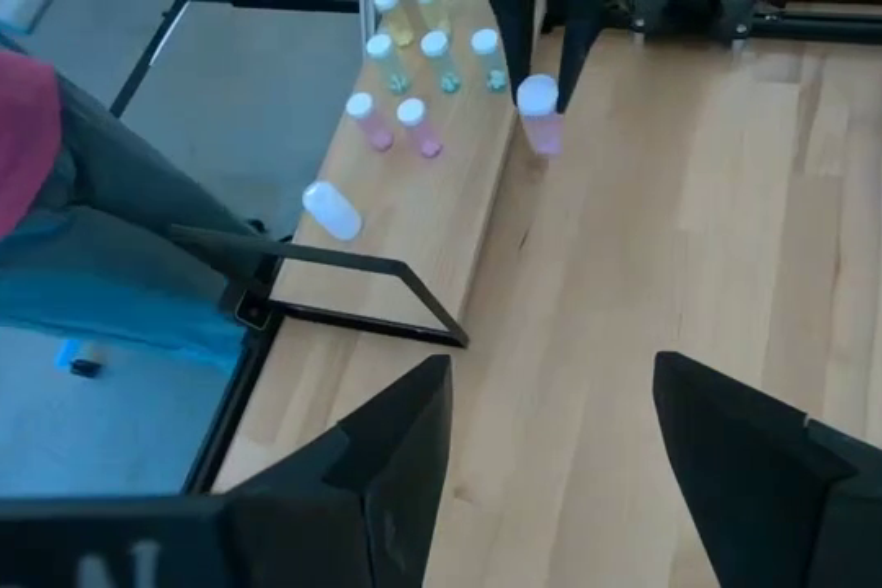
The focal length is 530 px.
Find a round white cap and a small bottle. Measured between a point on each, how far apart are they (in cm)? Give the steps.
Round white cap: at (538, 89), depth ≈ 33.7 cm
Small bottle: at (410, 113), depth ≈ 49.2 cm
Gap in the image plane ≈ 11.6 cm
Depth gap = 49.2 - 33.7 = 15.5 cm
Straight-line distance = √(gap in the image plane² + depth gap²) = √(11.6² + 15.5²) = 19.4 cm
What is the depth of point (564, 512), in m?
0.44
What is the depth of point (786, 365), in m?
0.45
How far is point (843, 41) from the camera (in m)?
0.55
